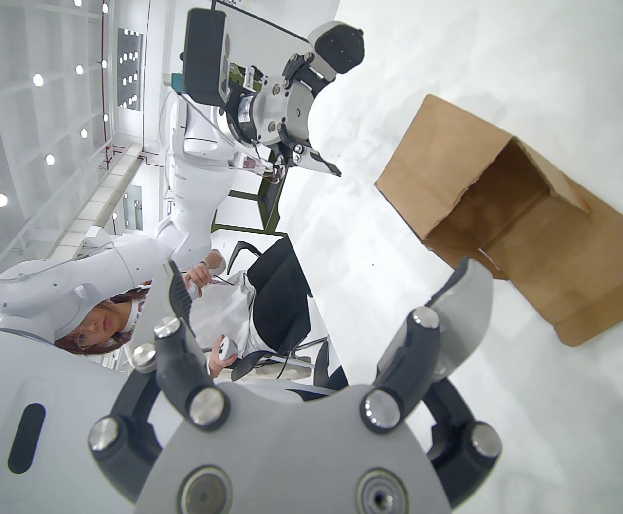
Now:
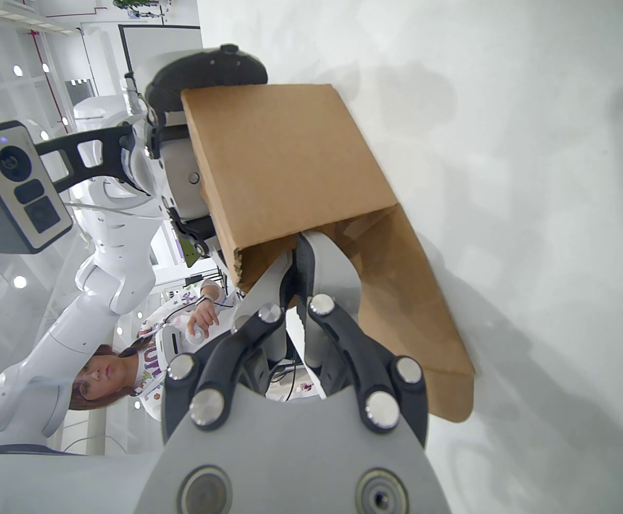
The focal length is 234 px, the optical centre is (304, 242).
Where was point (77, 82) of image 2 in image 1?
[129, 33]
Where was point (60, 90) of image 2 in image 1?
[111, 34]
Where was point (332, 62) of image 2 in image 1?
[488, 109]
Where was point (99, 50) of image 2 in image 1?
[161, 11]
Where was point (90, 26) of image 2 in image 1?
out of view
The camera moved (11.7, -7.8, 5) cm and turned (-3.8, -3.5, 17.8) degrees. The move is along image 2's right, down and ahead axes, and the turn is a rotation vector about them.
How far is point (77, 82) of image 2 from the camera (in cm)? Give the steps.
In image 1: (129, 33)
Lens distortion: too large to triangulate
Estimated depth ≈ 448.3 cm
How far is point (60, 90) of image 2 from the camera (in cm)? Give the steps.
In image 1: (111, 34)
Lens distortion: too large to triangulate
Estimated depth ≈ 441.2 cm
